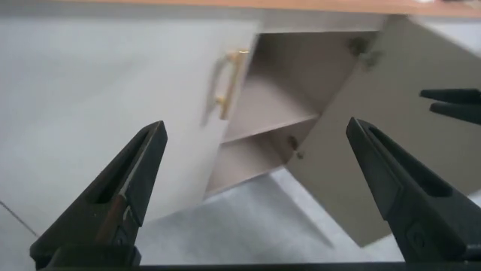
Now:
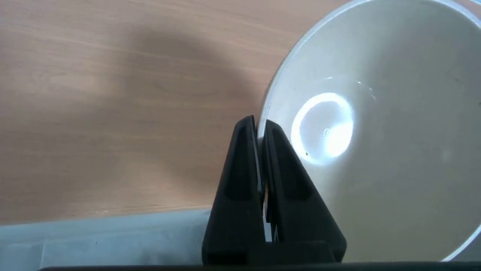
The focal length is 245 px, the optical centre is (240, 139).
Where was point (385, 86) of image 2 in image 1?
out of view
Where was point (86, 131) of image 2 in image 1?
out of view
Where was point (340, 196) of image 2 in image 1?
out of view
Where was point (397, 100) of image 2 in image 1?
out of view
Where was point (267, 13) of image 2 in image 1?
out of view
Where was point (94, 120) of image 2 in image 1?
out of view
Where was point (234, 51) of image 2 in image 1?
out of view
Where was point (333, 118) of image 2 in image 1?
out of view
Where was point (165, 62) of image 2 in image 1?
out of view
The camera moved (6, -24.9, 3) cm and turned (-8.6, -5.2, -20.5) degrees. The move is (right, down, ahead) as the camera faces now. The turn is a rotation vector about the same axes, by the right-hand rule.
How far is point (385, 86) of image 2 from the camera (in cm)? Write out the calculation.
Same point in image 1: out of view, so can't triangulate
Estimated depth: about 17.9 cm
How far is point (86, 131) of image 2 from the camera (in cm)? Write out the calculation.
Same point in image 1: out of view, so can't triangulate
Estimated depth: about 18.1 cm
